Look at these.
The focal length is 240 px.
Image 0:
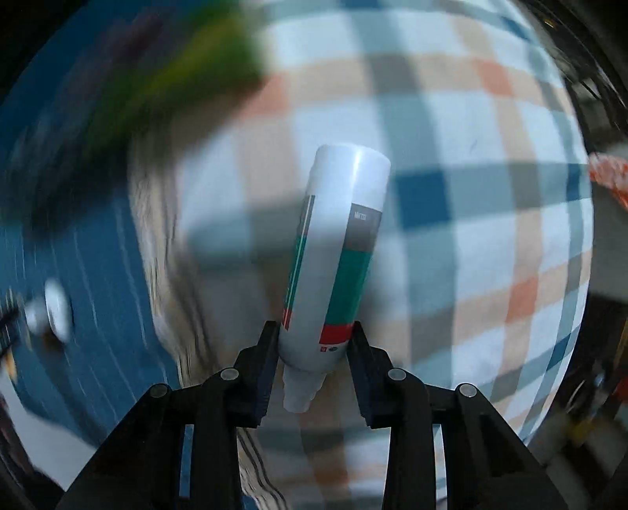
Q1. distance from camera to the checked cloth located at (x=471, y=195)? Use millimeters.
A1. The checked cloth located at (x=471, y=195) sits about 125 mm away.

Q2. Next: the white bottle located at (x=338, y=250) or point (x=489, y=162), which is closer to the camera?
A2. The nearer one is the white bottle located at (x=338, y=250).

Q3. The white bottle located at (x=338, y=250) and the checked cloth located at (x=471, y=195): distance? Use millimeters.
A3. About 107 mm.

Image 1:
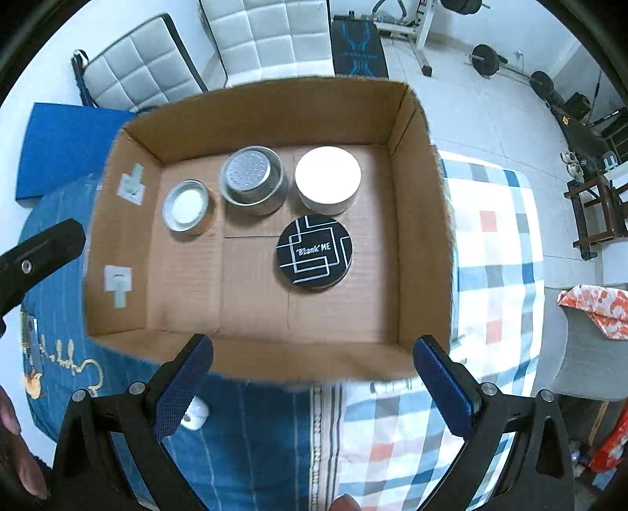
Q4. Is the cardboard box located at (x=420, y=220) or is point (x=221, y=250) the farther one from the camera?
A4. Point (x=221, y=250) is further.

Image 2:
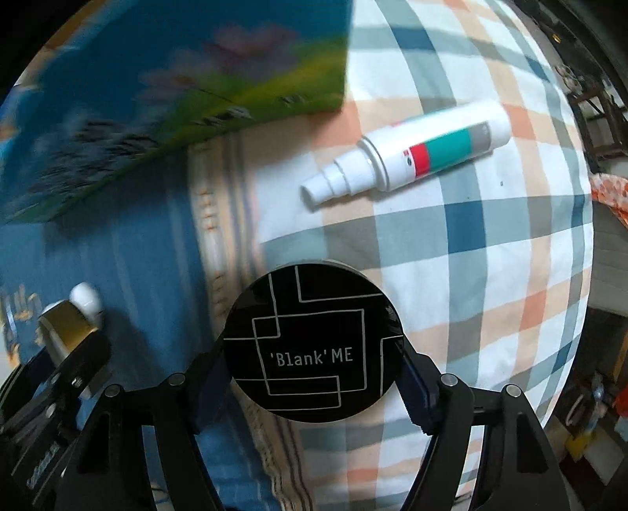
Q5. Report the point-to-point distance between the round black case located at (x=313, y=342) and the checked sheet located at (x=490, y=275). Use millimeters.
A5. About 149 mm, straight-line.

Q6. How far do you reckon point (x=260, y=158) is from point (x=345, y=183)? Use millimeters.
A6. Estimated: 62 mm.

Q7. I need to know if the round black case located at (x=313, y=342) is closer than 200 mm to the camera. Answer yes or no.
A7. yes

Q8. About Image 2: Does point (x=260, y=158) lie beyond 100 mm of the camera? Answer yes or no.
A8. yes

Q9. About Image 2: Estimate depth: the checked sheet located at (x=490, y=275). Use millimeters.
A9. It's 148 mm away.

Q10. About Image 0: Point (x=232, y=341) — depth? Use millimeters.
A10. The depth is 146 mm.

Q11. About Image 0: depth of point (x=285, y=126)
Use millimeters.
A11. 120 mm.

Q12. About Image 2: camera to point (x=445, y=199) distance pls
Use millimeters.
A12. Approximately 142 mm.

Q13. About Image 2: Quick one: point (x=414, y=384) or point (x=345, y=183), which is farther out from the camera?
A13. Looks like point (x=345, y=183).

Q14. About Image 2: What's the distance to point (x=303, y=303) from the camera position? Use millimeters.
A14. Roughly 89 mm from the viewpoint.

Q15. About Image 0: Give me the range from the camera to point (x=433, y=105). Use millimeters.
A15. Its depth is about 112 mm.

